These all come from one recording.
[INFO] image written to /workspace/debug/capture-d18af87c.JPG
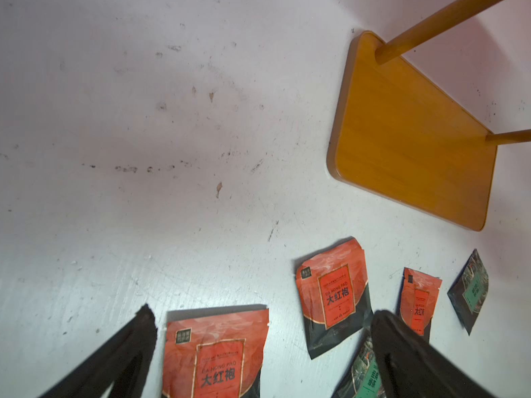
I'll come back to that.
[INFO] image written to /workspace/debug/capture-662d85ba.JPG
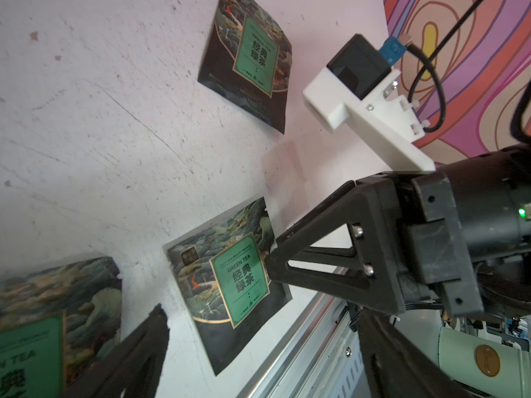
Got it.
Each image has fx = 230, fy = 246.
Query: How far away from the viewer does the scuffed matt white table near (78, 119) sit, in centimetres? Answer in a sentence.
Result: The scuffed matt white table near (78, 119) lies at roughly 10.4 centimeters from the camera.
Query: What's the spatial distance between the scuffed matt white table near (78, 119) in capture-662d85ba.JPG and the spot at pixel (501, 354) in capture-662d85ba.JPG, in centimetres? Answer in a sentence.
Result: Measured point to point, the scuffed matt white table near (78, 119) in capture-662d85ba.JPG and the spot at pixel (501, 354) in capture-662d85ba.JPG are 79.5 centimeters apart.
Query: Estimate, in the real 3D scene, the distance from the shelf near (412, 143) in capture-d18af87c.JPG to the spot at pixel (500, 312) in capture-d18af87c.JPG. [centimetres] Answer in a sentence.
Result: Measured in 3D, the distance from the shelf near (412, 143) in capture-d18af87c.JPG to the spot at pixel (500, 312) in capture-d18af87c.JPG is 36.5 centimeters.
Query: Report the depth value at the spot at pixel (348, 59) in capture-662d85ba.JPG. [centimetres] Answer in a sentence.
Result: The z-distance from the camera to the spot at pixel (348, 59) in capture-662d85ba.JPG is 13.6 centimeters.
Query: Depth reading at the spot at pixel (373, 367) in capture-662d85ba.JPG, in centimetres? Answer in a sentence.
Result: The camera depth at the spot at pixel (373, 367) in capture-662d85ba.JPG is 8.6 centimeters.
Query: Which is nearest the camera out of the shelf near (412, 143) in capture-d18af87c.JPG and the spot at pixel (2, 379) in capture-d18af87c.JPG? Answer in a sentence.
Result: Checking the shelf near (412, 143) in capture-d18af87c.JPG against the spot at pixel (2, 379) in capture-d18af87c.JPG, the one with less depth is the spot at pixel (2, 379) in capture-d18af87c.JPG.
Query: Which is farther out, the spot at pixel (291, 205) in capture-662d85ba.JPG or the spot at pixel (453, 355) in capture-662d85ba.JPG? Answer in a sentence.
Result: Checking the spot at pixel (291, 205) in capture-662d85ba.JPG against the spot at pixel (453, 355) in capture-662d85ba.JPG, the farther from the camera turns out to be the spot at pixel (453, 355) in capture-662d85ba.JPG.
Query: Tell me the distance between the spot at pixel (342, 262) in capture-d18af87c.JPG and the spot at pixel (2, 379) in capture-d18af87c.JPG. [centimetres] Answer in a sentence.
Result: The spot at pixel (342, 262) in capture-d18af87c.JPG and the spot at pixel (2, 379) in capture-d18af87c.JPG sit about 23.8 centimeters from each other.
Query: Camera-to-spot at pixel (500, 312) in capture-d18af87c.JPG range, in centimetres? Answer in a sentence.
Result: The spot at pixel (500, 312) in capture-d18af87c.JPG is at a depth of 38.8 centimeters.
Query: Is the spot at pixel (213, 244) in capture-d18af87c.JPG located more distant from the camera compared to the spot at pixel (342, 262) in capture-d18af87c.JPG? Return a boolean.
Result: False
